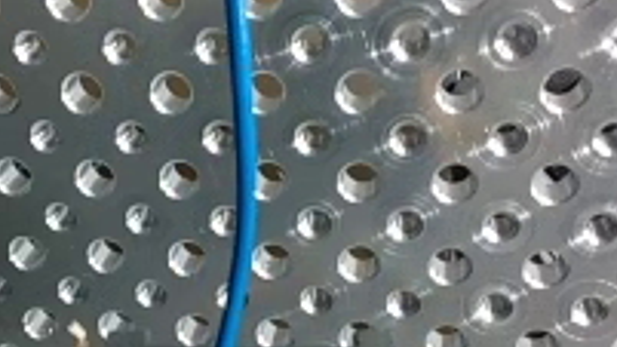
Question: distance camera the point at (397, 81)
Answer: 0.193 m

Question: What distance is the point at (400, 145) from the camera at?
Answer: 0.200 m

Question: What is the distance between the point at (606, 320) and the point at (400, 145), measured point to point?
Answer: 0.061 m

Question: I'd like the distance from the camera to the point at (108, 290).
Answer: 0.221 m

